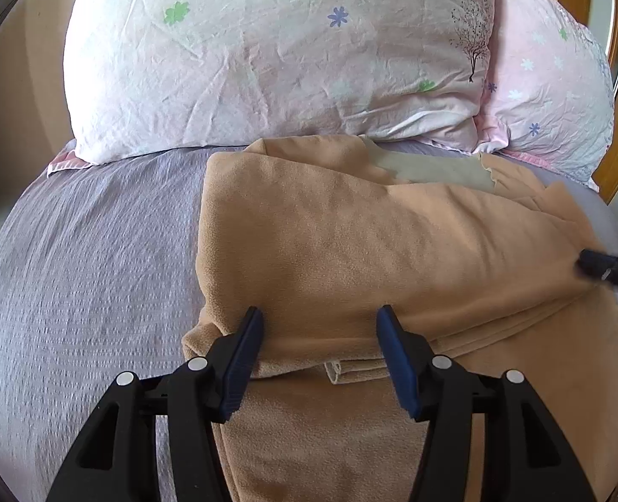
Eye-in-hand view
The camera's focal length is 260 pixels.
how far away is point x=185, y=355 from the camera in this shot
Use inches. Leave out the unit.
4.2
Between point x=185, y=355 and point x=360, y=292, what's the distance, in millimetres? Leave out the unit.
91
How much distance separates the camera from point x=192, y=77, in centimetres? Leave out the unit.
16.2
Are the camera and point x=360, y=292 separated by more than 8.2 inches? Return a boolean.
false
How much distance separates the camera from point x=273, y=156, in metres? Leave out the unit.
0.197
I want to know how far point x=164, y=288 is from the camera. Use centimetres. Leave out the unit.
13.7
